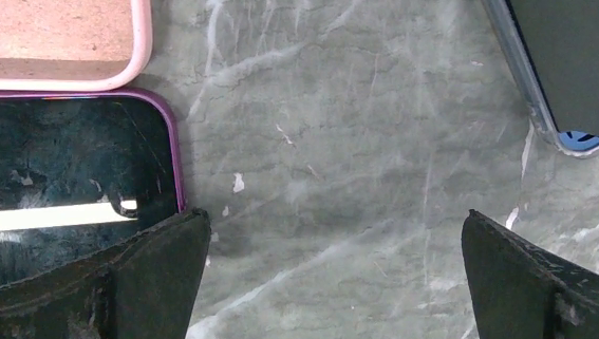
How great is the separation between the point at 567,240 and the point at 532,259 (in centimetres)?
9.4

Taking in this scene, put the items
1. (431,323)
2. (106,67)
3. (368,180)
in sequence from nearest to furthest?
(106,67) < (368,180) < (431,323)

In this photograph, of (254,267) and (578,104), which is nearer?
(578,104)

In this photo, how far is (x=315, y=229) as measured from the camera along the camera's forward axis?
16.1cm

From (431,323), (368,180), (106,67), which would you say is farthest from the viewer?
(431,323)

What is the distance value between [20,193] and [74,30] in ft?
0.173

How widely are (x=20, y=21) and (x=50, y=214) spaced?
0.057 metres

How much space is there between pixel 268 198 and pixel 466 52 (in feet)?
0.266

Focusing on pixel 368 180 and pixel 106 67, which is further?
pixel 368 180

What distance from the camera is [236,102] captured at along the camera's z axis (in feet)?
0.476

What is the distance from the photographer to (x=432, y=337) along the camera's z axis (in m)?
0.181

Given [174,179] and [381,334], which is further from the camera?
[381,334]

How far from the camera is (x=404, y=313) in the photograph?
176 millimetres

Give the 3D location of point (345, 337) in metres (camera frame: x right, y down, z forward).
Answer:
(0.019, 0.066, 0.178)

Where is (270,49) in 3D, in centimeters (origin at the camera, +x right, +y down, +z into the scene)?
(-0.8, -3.7, 14.0)

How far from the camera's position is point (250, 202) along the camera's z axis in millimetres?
157

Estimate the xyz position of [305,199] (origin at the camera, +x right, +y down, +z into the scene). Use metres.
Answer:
(0.003, 0.010, 0.157)

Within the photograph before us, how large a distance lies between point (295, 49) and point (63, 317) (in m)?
0.094

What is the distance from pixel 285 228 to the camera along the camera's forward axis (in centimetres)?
16.1

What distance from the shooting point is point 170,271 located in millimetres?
124

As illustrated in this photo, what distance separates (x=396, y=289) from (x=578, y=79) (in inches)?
3.87

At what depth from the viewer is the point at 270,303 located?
0.560 ft

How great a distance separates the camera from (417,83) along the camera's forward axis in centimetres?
14.5
